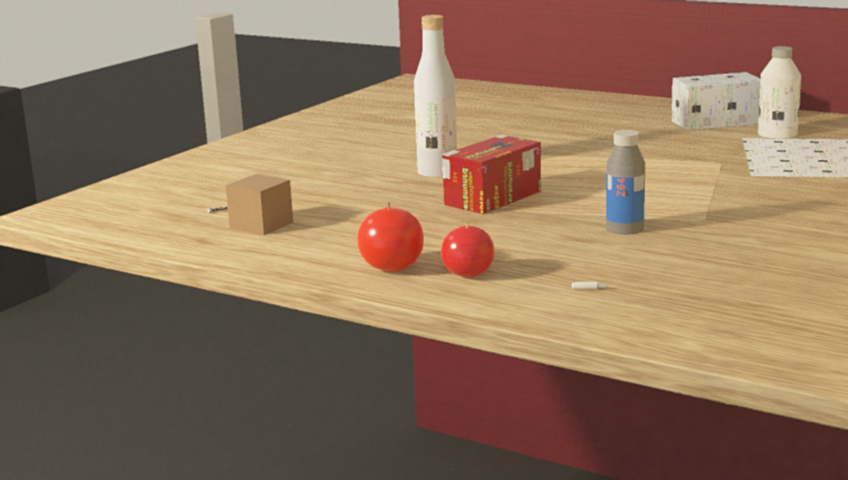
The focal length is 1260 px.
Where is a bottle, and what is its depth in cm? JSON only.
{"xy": [434, 101], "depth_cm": 183.0}
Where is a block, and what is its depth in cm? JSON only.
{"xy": [259, 204], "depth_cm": 162.8}
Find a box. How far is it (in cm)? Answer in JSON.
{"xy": [716, 101], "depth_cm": 205.9}
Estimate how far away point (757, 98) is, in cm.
207.1
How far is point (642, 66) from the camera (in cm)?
229.9
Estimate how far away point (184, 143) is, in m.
5.361
